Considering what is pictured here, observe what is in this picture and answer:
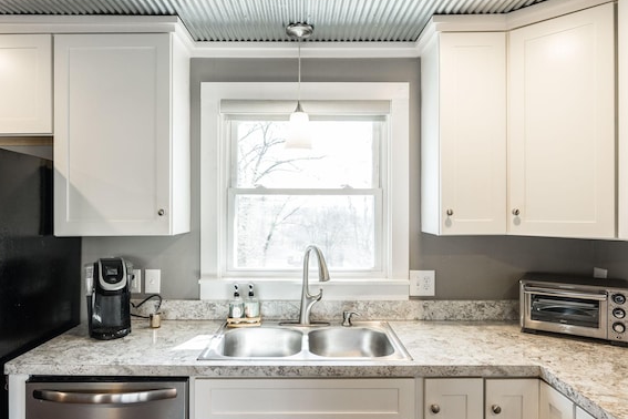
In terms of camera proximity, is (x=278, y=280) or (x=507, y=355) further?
(x=278, y=280)

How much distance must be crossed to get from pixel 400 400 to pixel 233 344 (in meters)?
0.82

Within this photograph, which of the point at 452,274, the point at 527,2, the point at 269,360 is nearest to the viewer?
the point at 269,360

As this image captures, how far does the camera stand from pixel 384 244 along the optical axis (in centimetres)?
219

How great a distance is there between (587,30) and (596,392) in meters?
1.38

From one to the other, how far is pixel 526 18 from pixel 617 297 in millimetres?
1253

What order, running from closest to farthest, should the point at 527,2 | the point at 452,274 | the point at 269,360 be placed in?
the point at 269,360 → the point at 527,2 → the point at 452,274

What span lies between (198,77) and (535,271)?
2.05 metres

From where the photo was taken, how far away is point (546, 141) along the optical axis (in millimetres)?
1741

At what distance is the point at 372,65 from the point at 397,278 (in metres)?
1.14

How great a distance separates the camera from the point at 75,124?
1.76 meters

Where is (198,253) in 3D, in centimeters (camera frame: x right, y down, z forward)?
(-62, 24, 210)

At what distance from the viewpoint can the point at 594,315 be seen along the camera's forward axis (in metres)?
1.72

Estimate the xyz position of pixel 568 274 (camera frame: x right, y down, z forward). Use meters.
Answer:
(1.30, 0.33, 2.07)

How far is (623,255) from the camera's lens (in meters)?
1.91

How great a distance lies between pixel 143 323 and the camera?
6.51 feet

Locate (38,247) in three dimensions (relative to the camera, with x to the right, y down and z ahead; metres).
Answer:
(-1.22, 0.17, 1.71)

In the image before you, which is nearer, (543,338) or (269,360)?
(269,360)

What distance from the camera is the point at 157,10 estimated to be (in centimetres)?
178

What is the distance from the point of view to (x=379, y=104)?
2131mm

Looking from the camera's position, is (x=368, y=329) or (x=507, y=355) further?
(x=368, y=329)

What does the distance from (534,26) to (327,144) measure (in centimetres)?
108

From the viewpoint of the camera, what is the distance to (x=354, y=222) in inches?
86.8
